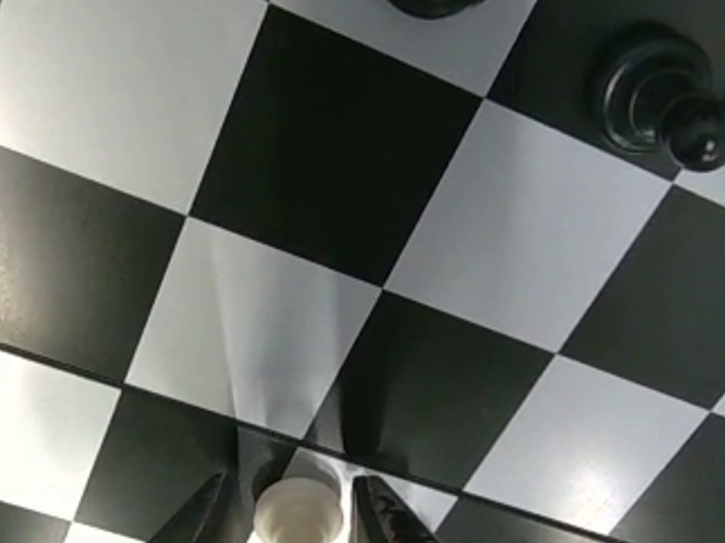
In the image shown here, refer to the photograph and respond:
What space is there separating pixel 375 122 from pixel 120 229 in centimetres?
4.0

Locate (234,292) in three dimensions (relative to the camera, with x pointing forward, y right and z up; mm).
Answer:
(135, -20, -3)

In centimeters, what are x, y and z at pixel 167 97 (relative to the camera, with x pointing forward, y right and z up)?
(12.1, -2.6, 2.3)

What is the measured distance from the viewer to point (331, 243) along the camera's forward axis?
0.435 ft

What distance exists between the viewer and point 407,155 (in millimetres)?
128

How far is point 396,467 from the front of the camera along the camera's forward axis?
153mm

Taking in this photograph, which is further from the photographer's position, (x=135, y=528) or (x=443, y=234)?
(x=135, y=528)

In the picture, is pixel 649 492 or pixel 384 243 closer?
pixel 384 243

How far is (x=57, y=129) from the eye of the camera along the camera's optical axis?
121mm

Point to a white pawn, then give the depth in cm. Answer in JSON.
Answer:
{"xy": [297, 519], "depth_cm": 14.6}

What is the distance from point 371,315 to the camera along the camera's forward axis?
0.139 m

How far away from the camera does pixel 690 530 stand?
16.7cm

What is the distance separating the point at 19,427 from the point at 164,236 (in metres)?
0.044

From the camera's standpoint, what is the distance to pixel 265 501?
5.89 inches

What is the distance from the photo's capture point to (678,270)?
14.0cm

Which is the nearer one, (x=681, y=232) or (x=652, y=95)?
(x=652, y=95)

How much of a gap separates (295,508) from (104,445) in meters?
0.034

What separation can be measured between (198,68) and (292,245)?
29 millimetres
